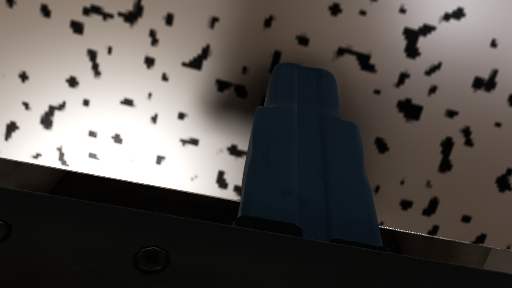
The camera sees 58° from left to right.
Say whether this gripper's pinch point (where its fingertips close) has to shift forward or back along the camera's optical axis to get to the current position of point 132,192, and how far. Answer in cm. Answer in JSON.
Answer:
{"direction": "forward", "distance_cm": 33.3}

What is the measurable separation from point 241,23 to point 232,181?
0.05 m

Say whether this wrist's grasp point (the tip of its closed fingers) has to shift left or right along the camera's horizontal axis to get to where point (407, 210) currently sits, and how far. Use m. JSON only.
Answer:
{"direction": "right", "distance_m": 0.040}

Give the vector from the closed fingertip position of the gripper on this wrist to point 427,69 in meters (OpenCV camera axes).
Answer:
(0.043, -0.008, 0.001)

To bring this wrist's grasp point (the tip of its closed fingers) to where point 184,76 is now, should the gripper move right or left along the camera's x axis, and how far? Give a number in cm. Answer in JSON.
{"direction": "left", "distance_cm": 3.8}

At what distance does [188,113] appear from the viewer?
6.17 inches

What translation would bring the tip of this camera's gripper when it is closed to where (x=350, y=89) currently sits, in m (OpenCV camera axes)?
(0.018, -0.001, 0.003)

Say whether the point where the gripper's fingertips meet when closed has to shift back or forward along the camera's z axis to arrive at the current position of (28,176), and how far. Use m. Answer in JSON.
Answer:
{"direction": "forward", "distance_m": 0.254}

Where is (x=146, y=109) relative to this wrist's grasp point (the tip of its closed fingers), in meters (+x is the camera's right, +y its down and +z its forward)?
(-0.051, 0.005, 0.005)

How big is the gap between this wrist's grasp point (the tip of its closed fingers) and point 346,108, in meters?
0.02

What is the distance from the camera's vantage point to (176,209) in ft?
1.55

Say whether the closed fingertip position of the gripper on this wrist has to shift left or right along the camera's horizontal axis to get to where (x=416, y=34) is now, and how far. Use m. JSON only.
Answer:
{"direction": "right", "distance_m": 0.038}

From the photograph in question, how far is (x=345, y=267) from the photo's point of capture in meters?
0.06

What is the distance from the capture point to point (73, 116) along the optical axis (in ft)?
0.52

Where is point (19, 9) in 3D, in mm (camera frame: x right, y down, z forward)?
(-76, -43, 149)

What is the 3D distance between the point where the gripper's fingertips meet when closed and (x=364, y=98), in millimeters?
23

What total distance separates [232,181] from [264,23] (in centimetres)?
5.5

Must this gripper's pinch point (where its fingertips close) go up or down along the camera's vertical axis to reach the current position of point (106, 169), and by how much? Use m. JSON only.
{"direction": "down", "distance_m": 0.026}

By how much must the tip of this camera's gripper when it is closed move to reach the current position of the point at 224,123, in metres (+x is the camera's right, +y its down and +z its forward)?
(-0.025, 0.010, 0.006)

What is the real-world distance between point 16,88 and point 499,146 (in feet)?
0.54
